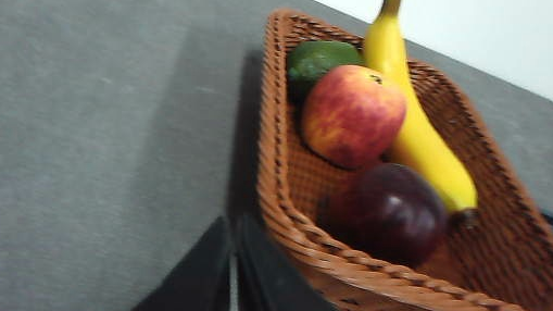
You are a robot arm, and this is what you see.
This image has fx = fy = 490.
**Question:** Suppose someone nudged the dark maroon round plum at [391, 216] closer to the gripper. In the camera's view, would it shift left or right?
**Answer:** Left

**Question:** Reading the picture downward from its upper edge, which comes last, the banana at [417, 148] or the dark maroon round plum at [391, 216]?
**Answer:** The dark maroon round plum

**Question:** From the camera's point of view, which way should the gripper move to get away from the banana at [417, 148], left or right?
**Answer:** Left

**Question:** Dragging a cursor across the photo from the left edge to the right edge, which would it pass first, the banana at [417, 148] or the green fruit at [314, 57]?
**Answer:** The green fruit

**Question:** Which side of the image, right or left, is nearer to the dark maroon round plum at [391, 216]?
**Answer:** Right

